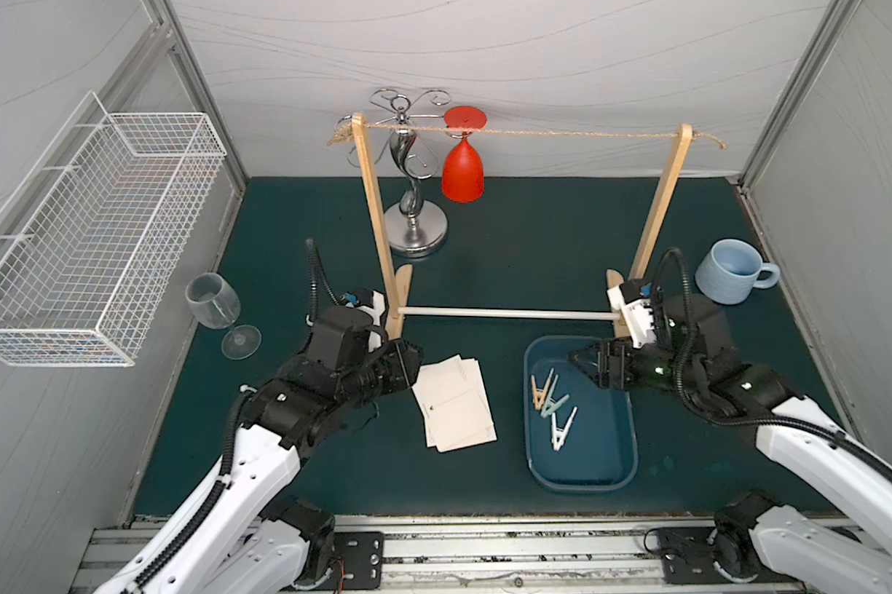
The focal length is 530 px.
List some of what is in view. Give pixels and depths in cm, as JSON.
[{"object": "white wire basket", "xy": [108, 213], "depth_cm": 75.1}, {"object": "clear glass cup", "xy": [215, 304], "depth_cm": 88.2}]
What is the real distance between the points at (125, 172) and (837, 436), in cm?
96.0
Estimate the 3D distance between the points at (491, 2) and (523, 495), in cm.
80.5
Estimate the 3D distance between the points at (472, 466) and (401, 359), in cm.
28.4
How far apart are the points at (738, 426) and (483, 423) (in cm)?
42.4
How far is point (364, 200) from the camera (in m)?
0.763
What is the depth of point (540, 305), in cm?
101.4
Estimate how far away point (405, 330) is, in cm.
99.0
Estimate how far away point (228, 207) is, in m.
1.218
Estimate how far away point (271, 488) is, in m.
0.508
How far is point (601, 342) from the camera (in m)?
0.718
